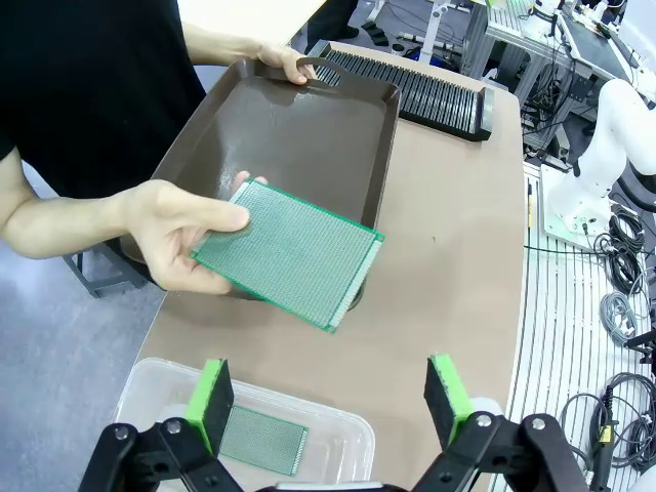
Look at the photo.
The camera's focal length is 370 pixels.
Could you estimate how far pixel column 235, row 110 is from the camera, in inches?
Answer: 21.9 inches
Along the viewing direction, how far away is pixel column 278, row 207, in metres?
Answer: 0.323 metres
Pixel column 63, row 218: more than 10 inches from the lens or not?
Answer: Yes
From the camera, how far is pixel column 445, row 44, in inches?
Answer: 97.4 inches
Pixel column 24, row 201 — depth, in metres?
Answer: 0.366 metres
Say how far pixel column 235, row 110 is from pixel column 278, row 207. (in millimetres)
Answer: 319 millimetres
